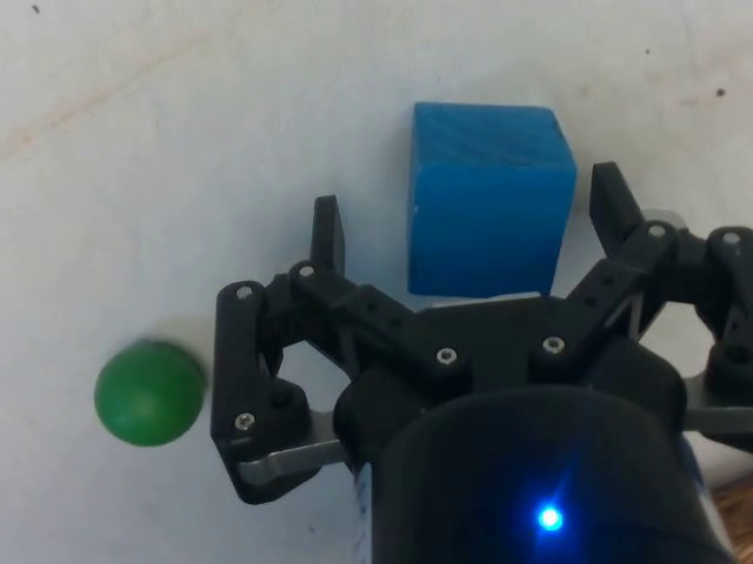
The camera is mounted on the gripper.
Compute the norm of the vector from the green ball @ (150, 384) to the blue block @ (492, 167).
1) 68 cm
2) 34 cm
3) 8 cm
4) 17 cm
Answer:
4
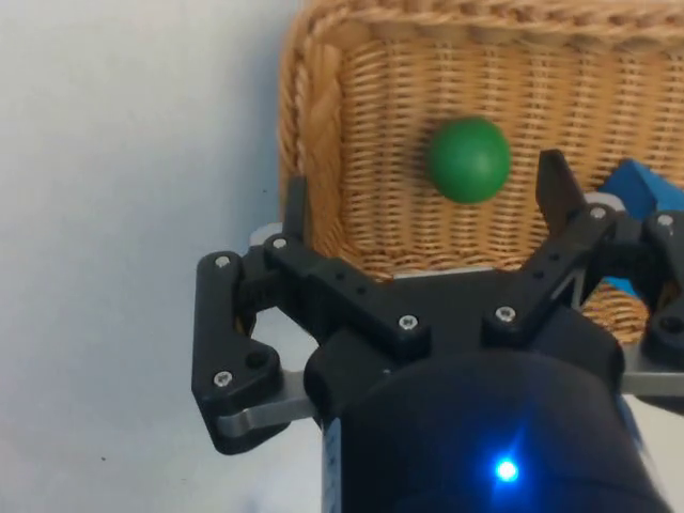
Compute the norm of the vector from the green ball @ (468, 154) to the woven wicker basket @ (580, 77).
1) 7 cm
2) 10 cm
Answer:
1
